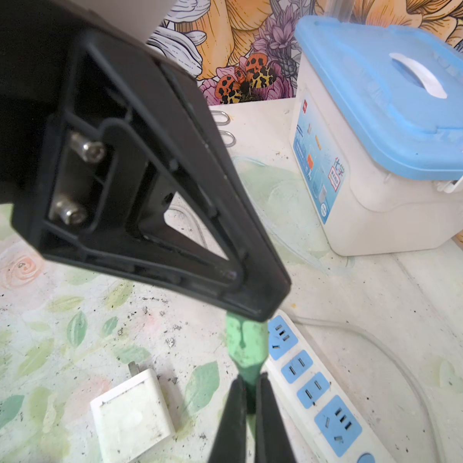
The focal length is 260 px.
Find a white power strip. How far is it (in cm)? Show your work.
Position in the image: (342, 439)
Endpoints: (292, 417), (338, 384)
Size in pixels = sqrt((338 - 292)^2 + (417 - 384)^2) = 57 px
Physical size ≈ 5.5 cm
Depth = focal length * physical size / size in pixels = 260 * 5.5 / 57 = 25.1 cm
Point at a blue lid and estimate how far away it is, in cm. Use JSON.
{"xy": [416, 129], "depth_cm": 25.7}
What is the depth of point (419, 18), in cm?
46.8
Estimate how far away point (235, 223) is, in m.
0.078
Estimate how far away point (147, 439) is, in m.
0.222
